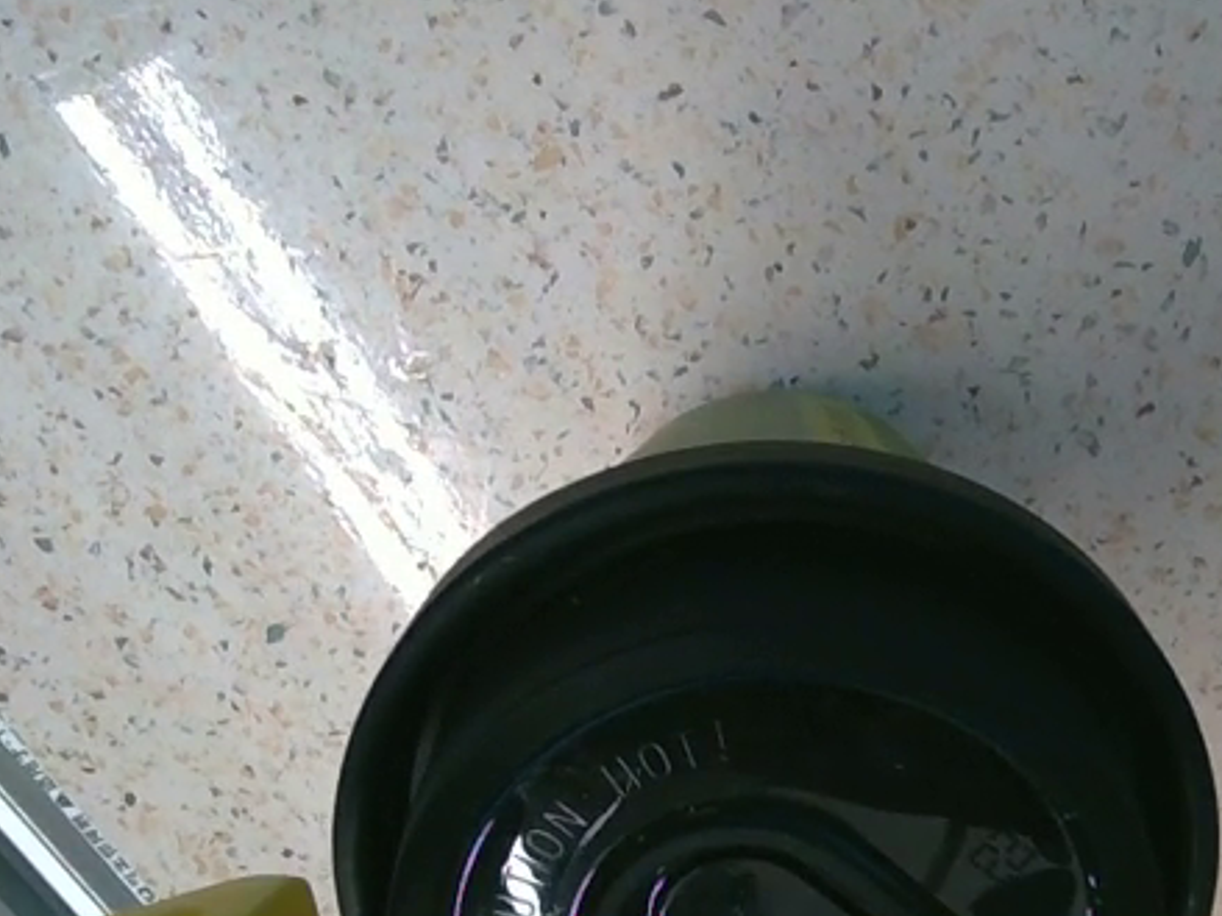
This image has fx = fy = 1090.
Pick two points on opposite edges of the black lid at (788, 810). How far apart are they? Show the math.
Actual size ≈ 8.3 cm
Endpoints: (338, 810), (1212, 810)
Apparent size = 1212 − 338 = 874 px
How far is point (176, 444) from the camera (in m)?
0.208
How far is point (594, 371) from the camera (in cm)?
20.3
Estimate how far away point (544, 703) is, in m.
0.090
